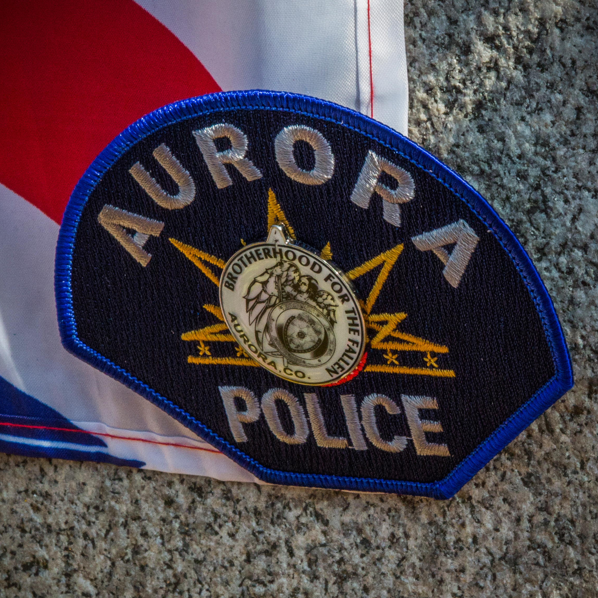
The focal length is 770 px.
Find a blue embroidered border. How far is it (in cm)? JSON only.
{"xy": [388, 142], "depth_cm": 16.3}
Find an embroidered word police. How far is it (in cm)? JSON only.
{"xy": [321, 426], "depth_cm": 18.5}
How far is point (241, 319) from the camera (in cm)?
17.9
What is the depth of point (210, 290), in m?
0.18
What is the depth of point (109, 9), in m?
0.19
